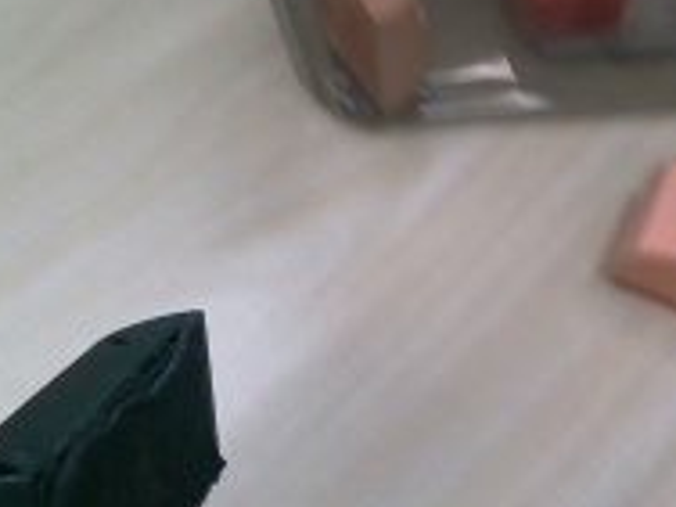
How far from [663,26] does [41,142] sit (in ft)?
0.626

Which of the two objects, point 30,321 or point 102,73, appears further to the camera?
point 102,73

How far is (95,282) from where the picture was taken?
0.219m

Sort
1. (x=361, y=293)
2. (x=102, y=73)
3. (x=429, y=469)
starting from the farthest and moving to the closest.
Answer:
1. (x=102, y=73)
2. (x=361, y=293)
3. (x=429, y=469)

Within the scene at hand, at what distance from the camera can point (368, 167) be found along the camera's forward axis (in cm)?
22.7

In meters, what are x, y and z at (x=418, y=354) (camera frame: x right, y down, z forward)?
(0.021, 0.025, 0.196)

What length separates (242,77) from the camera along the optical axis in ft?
0.821

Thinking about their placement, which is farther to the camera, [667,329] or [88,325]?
[88,325]

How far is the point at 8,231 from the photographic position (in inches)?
9.08

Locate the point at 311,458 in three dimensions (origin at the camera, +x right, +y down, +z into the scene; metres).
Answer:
(-0.006, 0.049, 0.186)

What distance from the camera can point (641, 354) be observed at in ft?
0.615

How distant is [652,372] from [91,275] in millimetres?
149

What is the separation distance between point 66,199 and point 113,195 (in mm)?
13

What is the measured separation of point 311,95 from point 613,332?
112 millimetres

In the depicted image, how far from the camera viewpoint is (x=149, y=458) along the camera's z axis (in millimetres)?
81

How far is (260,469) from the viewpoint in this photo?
0.611ft

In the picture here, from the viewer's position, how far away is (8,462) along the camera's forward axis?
0.068 metres

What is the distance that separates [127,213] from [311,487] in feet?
0.311

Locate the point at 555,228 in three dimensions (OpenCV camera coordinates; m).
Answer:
(0.060, -0.007, 0.209)

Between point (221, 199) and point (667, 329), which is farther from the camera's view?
point (221, 199)

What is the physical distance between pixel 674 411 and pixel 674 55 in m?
0.113

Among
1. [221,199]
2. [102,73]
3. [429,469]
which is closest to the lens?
[429,469]

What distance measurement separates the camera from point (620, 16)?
237 millimetres
